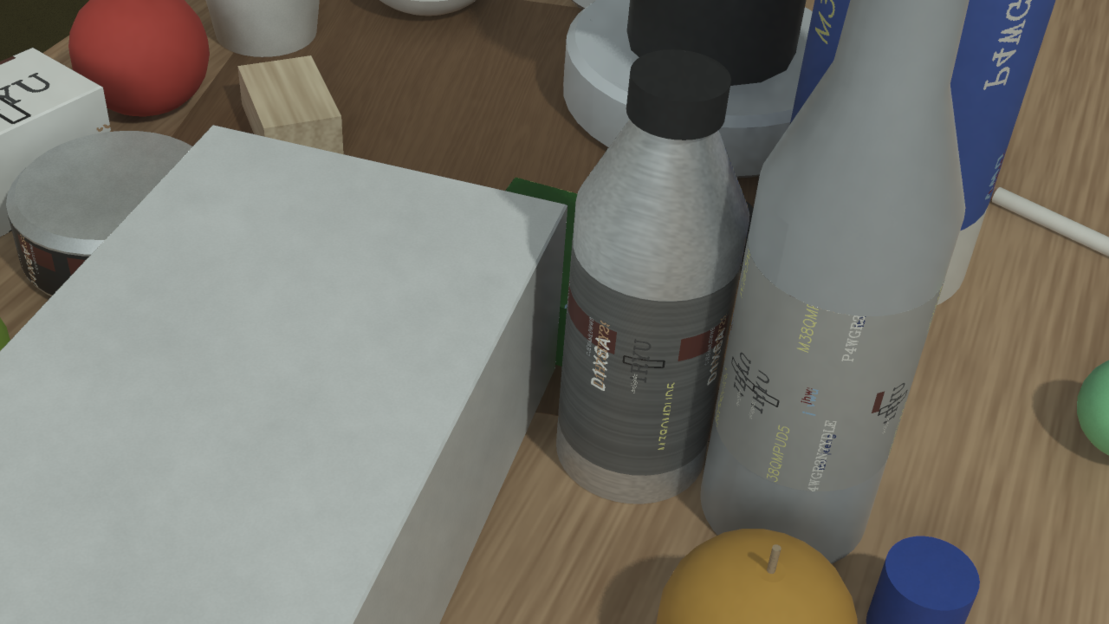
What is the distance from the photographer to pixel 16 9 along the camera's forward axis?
2.473 meters

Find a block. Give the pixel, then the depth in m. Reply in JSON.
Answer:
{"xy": [291, 103], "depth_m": 0.627}

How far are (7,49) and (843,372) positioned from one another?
89.58 inches

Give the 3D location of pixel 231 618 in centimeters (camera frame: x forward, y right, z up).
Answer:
(33.6, -8.1, -7.7)

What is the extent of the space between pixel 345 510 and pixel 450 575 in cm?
7.9

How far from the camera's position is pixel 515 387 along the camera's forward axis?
0.465 m

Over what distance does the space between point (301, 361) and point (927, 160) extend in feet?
0.629

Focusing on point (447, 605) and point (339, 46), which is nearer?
point (447, 605)

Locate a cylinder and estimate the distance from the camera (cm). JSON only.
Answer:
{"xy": [924, 584], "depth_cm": 42.2}

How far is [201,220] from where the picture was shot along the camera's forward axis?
1.505 ft

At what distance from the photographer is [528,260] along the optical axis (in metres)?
0.452

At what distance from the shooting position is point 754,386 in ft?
1.383

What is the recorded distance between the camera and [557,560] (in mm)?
459

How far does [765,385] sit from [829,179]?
0.076 m

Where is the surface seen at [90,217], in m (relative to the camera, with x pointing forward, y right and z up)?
(0.531, -0.183, 0.038)

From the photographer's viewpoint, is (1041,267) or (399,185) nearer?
(399,185)

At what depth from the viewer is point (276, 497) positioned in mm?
367

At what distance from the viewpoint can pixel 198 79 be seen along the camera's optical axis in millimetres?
638

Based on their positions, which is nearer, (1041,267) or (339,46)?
(1041,267)
